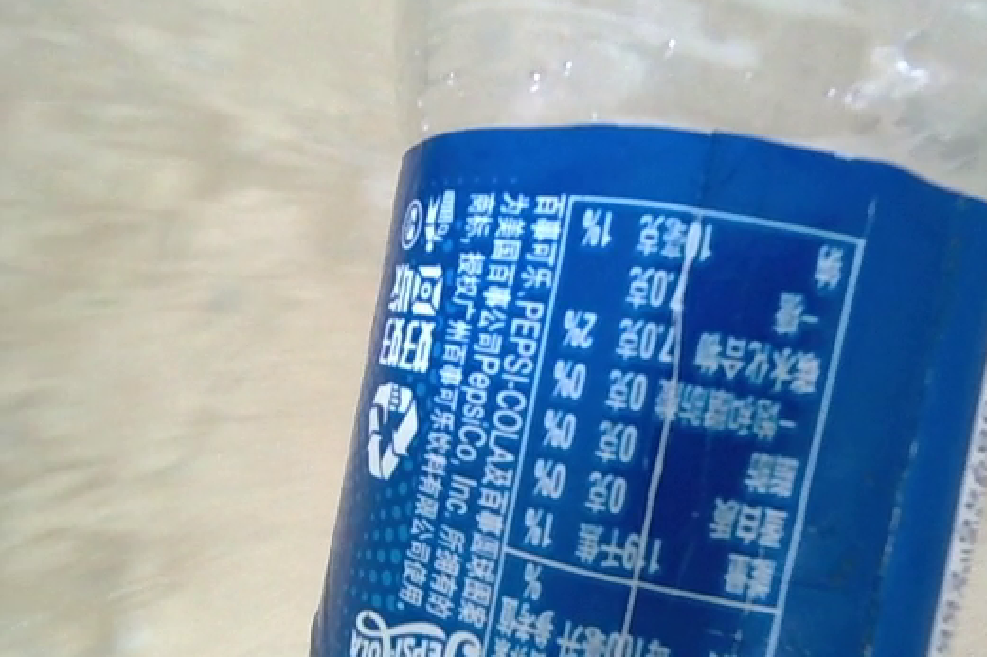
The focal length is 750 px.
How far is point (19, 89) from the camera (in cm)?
24.7
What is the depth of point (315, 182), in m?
0.210
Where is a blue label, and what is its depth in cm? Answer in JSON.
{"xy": [675, 379], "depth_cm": 5.2}
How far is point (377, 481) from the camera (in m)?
0.060
